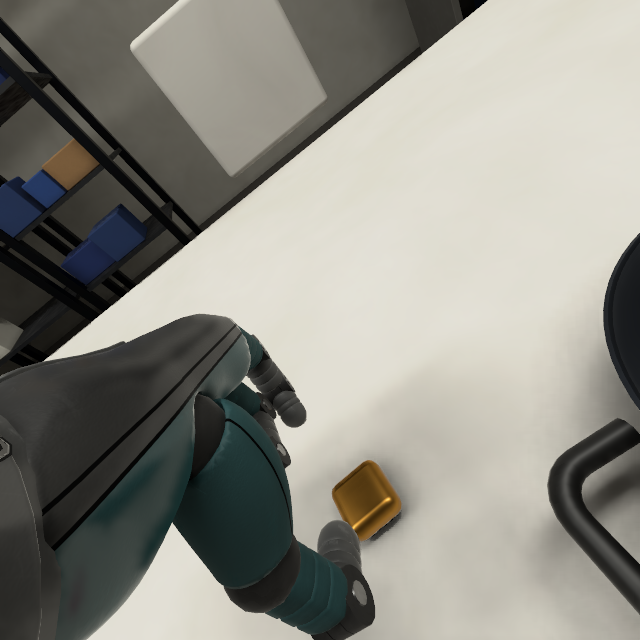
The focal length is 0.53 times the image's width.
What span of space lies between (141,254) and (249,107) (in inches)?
115.26

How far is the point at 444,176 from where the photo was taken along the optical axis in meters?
0.358

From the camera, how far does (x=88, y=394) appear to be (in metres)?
0.062

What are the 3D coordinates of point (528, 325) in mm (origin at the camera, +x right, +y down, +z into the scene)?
(124, 3, 211)

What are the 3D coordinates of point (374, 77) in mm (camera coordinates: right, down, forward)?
(532, -2369, 3460)

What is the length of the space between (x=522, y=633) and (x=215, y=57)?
1.359 metres

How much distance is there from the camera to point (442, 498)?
0.178 meters

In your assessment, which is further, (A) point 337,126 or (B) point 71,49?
(B) point 71,49

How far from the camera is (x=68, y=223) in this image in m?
3.270

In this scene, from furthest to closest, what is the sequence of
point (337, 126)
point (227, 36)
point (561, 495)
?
point (227, 36)
point (337, 126)
point (561, 495)

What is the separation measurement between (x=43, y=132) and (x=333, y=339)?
376.9cm

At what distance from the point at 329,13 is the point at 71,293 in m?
3.114

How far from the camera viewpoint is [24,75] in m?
1.502

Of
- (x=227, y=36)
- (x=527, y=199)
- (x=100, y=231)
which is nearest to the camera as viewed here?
(x=527, y=199)

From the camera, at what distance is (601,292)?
20.0cm

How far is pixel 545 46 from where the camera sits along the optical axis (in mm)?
415

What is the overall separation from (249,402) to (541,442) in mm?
141

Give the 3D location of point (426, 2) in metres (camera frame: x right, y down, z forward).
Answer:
(0.713, -2.126, 2.372)

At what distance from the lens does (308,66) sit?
1.155m

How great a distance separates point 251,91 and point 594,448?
1.319 metres

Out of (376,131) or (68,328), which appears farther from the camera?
(68,328)

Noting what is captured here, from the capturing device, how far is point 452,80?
1.633 ft
